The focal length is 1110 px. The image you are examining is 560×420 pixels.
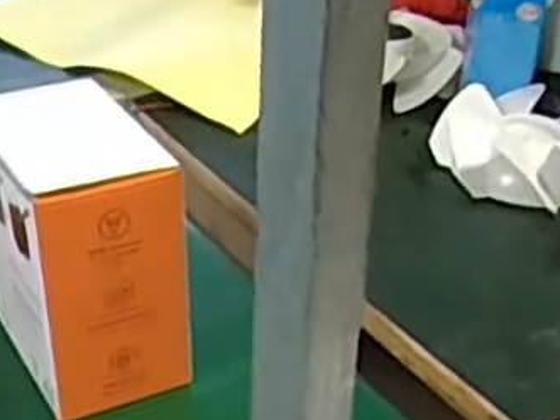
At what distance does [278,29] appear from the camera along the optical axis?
0.283 metres

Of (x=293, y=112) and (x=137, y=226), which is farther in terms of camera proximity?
(x=137, y=226)

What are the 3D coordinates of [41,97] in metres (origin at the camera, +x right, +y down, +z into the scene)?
(-0.104, -0.049, 0.490)

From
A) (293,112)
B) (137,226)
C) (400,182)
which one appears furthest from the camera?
(400,182)

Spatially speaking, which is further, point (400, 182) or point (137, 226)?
point (400, 182)

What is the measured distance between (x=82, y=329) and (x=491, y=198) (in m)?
0.293

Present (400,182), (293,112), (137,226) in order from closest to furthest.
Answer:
(293,112), (137,226), (400,182)

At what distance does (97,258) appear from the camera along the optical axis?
443 millimetres

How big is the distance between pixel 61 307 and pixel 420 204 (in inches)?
11.42

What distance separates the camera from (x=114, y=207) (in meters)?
0.437

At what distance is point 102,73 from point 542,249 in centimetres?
32.7

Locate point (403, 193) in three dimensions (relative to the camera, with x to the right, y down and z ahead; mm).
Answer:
(76, -10, 686)

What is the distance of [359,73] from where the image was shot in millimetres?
275

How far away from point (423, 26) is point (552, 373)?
0.360 m

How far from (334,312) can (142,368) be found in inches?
7.42

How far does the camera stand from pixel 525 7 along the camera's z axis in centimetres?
69.1

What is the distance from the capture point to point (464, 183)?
66.2 centimetres

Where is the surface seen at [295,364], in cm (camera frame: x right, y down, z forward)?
(0.4, 4.5, 31.8)

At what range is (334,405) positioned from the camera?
32.8cm

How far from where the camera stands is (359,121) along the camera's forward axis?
0.282 m

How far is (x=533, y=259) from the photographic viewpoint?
2.008ft

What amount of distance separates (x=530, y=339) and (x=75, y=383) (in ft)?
0.705
